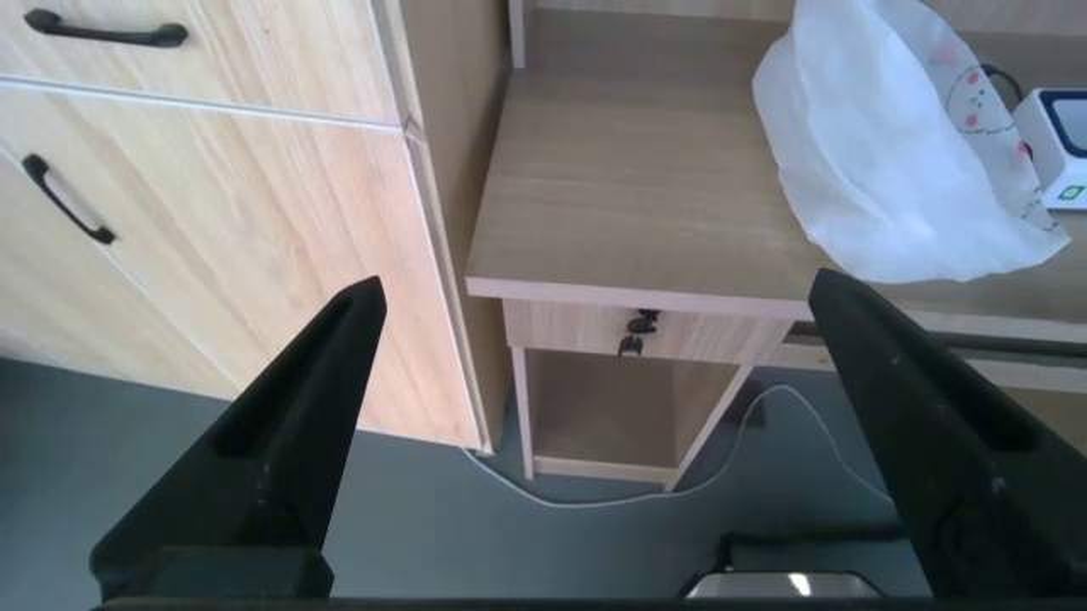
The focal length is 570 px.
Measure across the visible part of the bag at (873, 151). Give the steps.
Physical span ≈ 23.4 cm
Edges: (783, 192), (999, 96)
Span in the image = √((999 − 783)² + (192 − 96)²) = 236 px
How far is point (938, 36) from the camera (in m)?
0.57
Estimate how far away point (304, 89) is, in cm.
42.8
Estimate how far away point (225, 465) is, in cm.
8.0
